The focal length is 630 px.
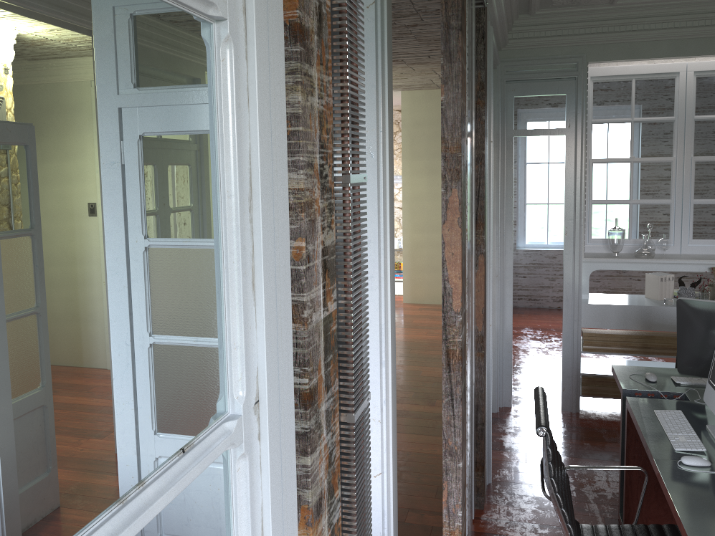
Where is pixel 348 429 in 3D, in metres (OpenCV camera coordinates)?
(-0.02, 0.27, 1.08)

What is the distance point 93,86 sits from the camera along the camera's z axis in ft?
1.63

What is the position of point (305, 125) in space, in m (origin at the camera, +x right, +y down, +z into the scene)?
(-0.07, -0.20, 0.87)

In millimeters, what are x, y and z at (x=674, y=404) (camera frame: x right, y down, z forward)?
(1544, 663, 3133)

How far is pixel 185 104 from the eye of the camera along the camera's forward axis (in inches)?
24.9

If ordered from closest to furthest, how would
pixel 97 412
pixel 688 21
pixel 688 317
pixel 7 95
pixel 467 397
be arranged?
pixel 7 95, pixel 97 412, pixel 467 397, pixel 688 317, pixel 688 21

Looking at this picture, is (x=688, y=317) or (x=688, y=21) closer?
(x=688, y=317)

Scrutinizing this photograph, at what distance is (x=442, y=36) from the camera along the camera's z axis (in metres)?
2.05

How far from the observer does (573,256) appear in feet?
15.8

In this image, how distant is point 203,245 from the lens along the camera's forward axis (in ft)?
2.23

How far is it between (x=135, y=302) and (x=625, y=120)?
5.04 m

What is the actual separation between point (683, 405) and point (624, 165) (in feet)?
7.91

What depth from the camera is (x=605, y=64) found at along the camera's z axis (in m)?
4.89

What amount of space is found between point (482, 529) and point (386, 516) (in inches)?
39.5

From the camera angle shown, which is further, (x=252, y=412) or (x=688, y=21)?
(x=688, y=21)

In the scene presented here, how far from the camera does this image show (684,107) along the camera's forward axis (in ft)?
15.6

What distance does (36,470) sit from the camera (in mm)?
457

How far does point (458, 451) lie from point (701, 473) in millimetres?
977

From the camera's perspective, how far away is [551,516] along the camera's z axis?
11.6ft

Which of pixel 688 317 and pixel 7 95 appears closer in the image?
pixel 7 95

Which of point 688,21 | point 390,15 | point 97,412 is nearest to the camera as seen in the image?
point 97,412

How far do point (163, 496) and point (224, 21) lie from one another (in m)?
0.49

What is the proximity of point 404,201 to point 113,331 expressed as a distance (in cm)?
845
